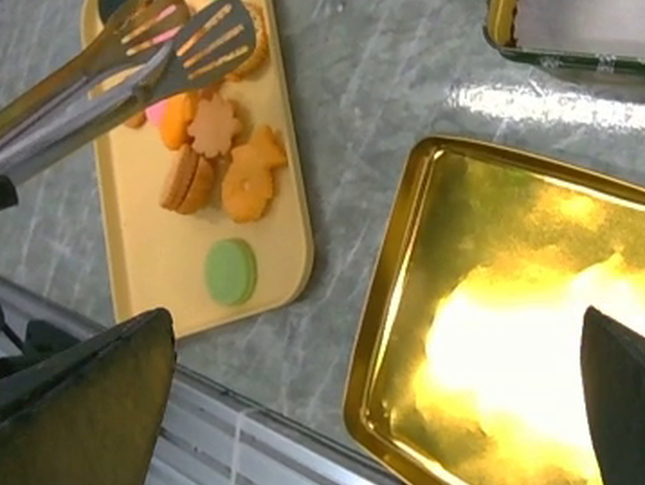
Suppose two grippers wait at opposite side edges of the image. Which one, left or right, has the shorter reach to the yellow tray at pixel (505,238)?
right
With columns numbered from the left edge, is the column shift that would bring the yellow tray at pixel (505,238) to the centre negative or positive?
negative
